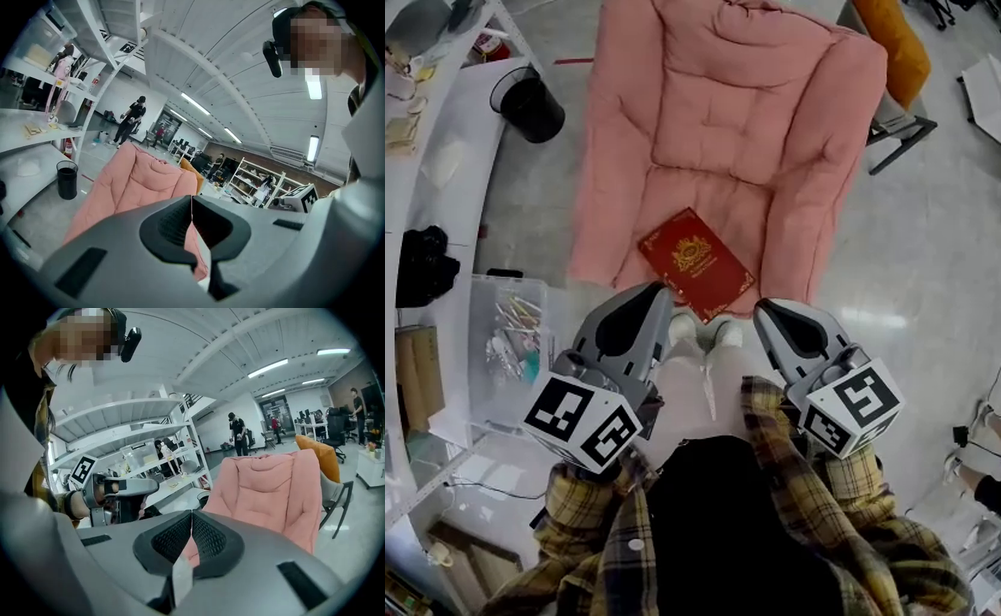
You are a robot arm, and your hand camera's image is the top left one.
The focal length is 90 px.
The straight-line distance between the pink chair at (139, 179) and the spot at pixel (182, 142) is 4209 millimeters.
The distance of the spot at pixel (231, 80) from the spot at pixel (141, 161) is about 2449 millimeters.
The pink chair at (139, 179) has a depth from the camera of 559 millimeters.
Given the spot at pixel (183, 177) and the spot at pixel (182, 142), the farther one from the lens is the spot at pixel (182, 142).
